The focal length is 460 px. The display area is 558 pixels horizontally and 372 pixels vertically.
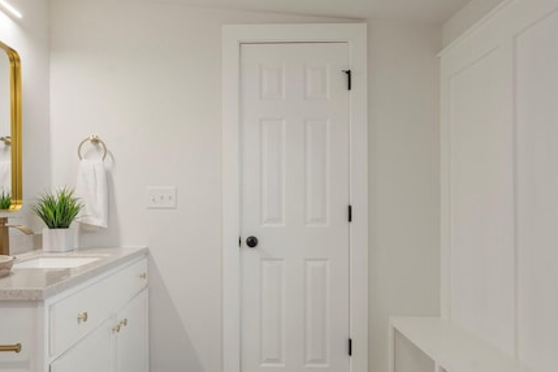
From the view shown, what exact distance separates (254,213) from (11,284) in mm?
1463

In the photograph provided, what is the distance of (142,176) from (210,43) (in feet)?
2.75

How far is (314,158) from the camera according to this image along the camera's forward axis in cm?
262

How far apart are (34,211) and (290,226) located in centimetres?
137

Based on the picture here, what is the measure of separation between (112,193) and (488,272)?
6.36 ft

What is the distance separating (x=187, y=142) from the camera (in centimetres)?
258

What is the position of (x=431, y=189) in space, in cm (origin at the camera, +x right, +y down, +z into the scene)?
(84, 2, 266)

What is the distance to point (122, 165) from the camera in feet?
8.37

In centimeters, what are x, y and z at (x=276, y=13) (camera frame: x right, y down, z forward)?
(-2, -97, 264)

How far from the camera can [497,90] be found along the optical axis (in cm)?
206

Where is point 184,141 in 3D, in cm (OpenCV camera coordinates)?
(-54, -25, 258)

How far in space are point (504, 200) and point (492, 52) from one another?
647 millimetres

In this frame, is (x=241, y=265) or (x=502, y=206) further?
(x=241, y=265)

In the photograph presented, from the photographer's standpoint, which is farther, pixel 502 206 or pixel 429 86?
pixel 429 86

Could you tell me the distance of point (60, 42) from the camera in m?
2.54

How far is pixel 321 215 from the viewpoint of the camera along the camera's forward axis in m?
2.62

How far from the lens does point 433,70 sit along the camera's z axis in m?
2.67

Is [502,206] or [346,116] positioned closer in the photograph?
[502,206]

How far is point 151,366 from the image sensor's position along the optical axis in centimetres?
253

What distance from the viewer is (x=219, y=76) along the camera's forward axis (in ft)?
8.53

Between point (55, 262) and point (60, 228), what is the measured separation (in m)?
0.27
